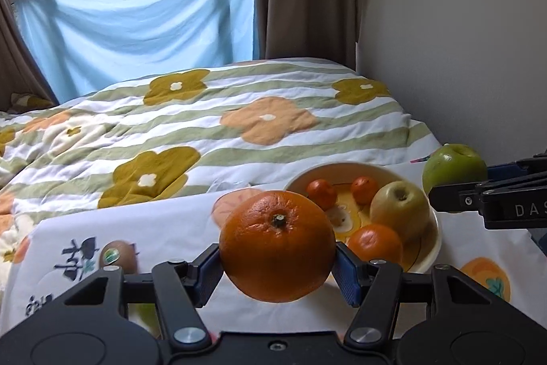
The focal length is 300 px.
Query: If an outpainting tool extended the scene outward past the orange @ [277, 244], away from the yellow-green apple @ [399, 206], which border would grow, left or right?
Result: Left
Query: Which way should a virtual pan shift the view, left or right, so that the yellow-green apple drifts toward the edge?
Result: Left
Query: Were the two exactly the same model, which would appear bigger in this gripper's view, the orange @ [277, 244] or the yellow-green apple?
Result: The orange
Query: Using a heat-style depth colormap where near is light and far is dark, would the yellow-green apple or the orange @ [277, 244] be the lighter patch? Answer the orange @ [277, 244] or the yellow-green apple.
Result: The orange
